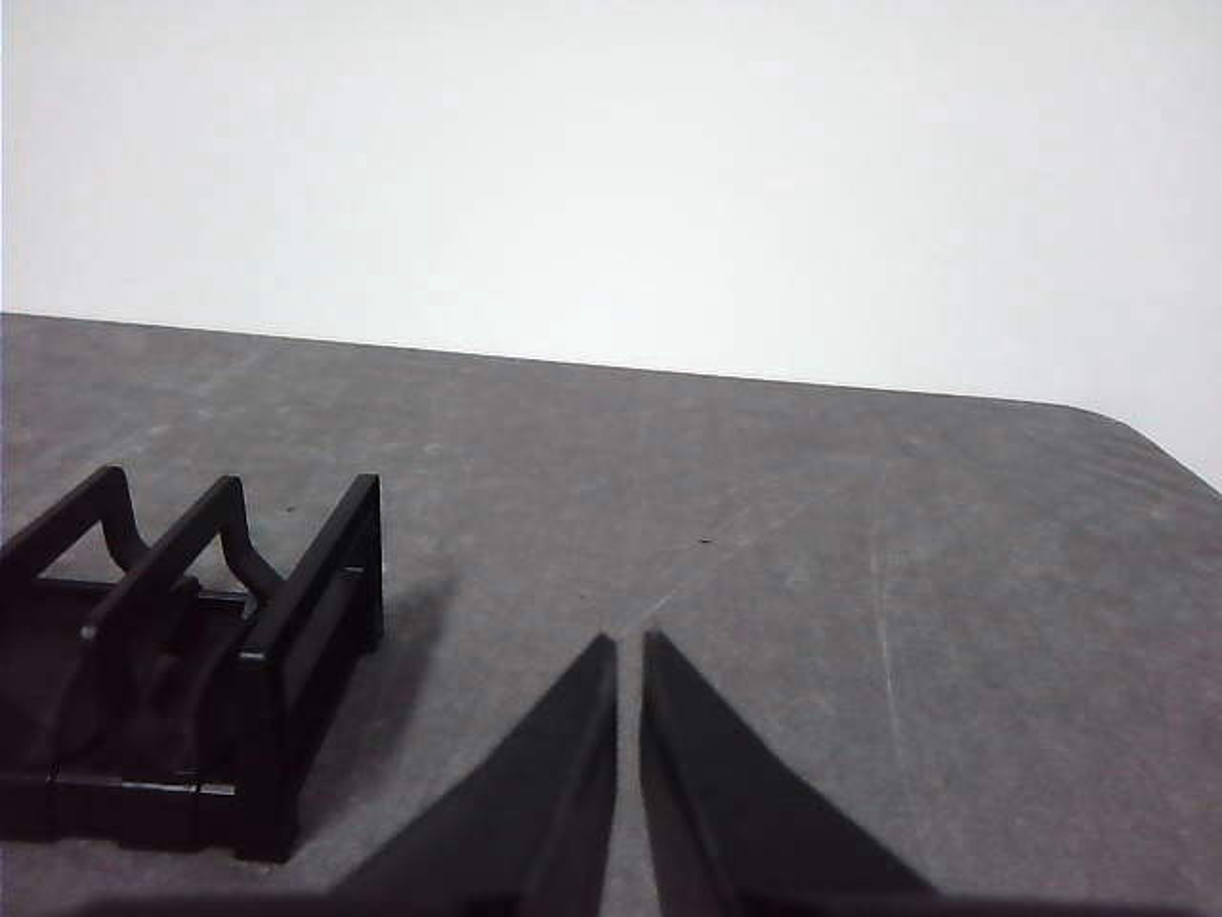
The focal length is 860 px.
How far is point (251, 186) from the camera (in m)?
0.685
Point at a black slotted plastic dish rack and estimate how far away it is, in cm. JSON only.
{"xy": [188, 755], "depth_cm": 26.9}
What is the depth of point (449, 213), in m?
0.691
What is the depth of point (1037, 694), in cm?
38.0
